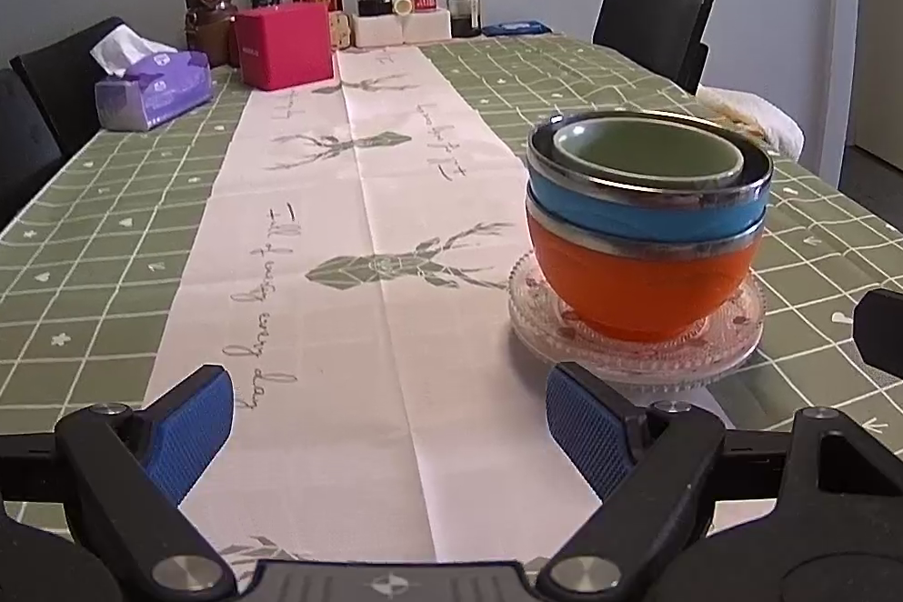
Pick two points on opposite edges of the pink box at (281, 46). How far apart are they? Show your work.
True size ≈ 14.9 cm
Edges: (240, 52), (331, 40)
Size in pixels = √((331 − 240)² + (52 − 40)²) = 92 px
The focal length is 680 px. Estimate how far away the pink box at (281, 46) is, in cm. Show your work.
Distance = focal length × true size / size in pixels = 680 × 14.9 / 92 = 110.1 cm
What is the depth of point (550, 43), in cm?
123.4
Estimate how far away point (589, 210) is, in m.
0.30
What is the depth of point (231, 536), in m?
0.27
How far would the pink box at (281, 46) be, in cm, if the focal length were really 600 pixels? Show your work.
Distance = focal length × true size / size in pixels = 600 × 14.9 / 92 = 97.2 cm
